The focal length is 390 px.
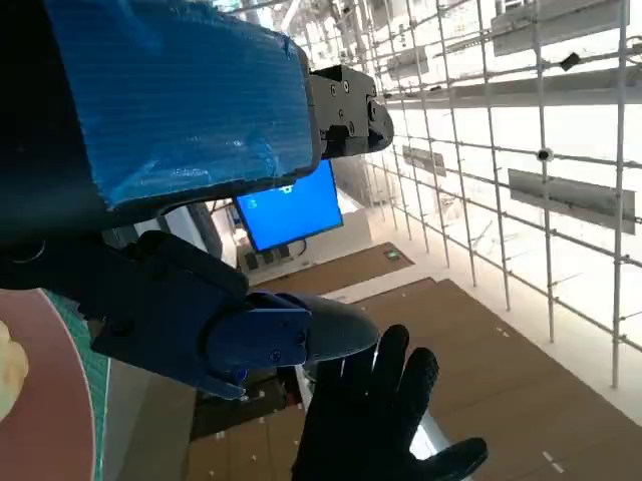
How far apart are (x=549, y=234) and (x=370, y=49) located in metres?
3.01

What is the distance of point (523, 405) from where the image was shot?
231.3cm

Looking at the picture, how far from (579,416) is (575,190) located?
58.32 inches

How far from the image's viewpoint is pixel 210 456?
233.9cm

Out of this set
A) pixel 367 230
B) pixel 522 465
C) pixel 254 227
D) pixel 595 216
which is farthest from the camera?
pixel 367 230

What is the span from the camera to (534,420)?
87.33 inches

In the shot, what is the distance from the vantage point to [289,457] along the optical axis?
2247 mm

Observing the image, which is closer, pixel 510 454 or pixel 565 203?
pixel 510 454

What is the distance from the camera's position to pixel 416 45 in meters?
3.96

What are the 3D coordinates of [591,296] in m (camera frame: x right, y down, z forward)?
(1.968, 0.385, 2.824)

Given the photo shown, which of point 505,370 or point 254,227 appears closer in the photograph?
point 254,227

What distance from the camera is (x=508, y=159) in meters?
3.27

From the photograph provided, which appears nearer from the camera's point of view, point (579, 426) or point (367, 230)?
point (579, 426)

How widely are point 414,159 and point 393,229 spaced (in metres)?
0.98

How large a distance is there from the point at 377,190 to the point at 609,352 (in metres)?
3.46

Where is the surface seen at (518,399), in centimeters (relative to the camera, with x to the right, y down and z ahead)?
(120.0, 94.6, 236.0)

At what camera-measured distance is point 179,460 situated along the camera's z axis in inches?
89.93

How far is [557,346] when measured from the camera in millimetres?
2799

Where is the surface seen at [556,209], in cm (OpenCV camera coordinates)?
(176.6, -24.8, 291.7)

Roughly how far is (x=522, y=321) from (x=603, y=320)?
1.762ft

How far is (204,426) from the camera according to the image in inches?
100.48

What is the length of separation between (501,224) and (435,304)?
90.5 centimetres

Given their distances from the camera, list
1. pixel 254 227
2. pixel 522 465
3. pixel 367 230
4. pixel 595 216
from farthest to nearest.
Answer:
pixel 367 230, pixel 595 216, pixel 522 465, pixel 254 227
